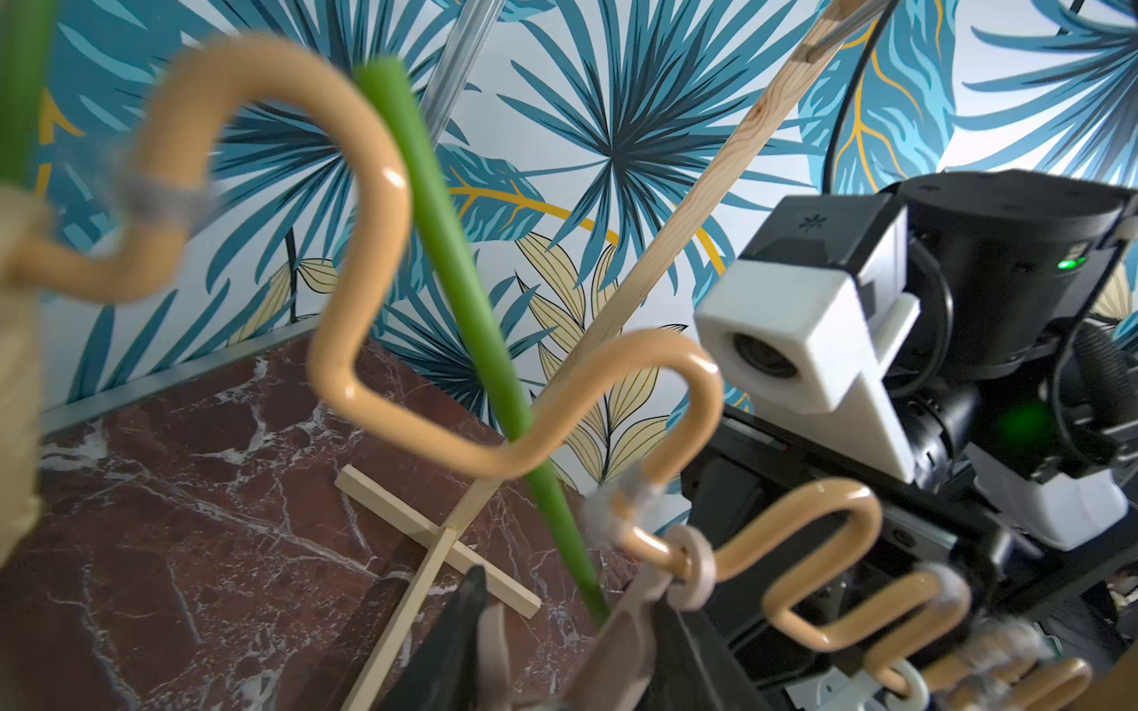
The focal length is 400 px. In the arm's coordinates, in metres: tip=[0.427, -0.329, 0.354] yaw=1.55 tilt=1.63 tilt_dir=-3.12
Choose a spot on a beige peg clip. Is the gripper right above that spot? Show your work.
Beige peg clip: pixel (615, 640)
Going straight down, the gripper lands at: (568, 579)
Error right in the image ≈ 0.009 m
Error up in the image ≈ -0.013 m
Image right, in the arm's axes = (cos(yaw), sin(yaw)) = (cos(1.55), sin(1.55)) = (0.021, 1.000)
Image up, in the arm's axes = (-sin(yaw), cos(yaw)) = (-1.000, 0.021)
Move = error right * image right + error up * image up = 0.009 * (0.021, 1.000) + (-0.013) * (-1.000, 0.021) = (0.013, 0.009) m
Goal = tip + move = (0.427, -0.329) + (0.013, 0.009) = (0.440, -0.320) m
Distance to move = sqrt(0.013^2 + 0.009^2) = 0.016 m
Lined up (within 0.02 m)? 0.016 < 0.02, so yes
